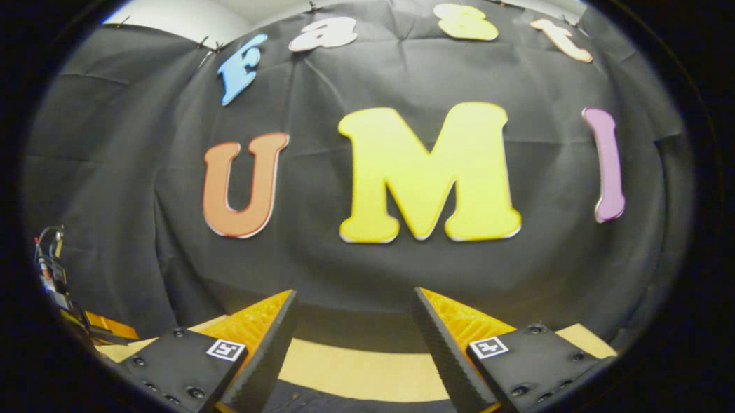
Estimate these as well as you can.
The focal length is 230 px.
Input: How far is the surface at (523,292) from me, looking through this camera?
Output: 14.3 inches
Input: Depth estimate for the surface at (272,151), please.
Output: 19.4 inches
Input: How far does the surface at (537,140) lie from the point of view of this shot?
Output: 14.1 inches
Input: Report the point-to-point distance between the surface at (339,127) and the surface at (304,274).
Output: 14.9 inches
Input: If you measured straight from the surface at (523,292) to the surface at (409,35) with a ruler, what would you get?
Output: 30.4 inches
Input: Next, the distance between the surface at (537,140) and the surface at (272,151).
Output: 24.0 inches
